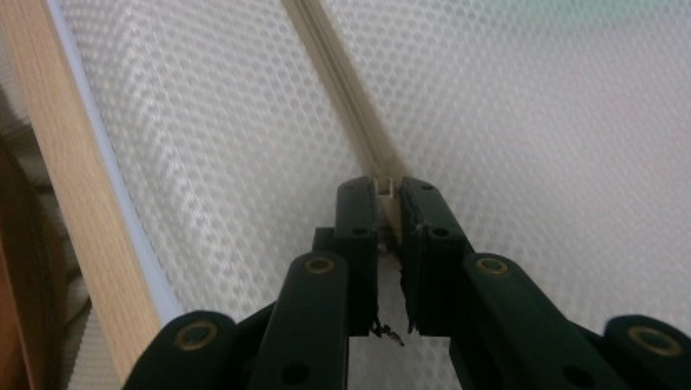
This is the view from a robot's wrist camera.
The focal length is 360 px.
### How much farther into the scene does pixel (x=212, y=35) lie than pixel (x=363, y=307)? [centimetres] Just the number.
3.9

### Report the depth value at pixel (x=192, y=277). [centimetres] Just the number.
9.2

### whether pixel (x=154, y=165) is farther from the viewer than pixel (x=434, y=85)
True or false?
false

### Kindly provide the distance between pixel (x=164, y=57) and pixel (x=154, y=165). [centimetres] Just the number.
3.4

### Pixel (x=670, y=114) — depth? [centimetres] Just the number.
12.7

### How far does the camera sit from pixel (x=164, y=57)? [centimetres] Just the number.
10.8

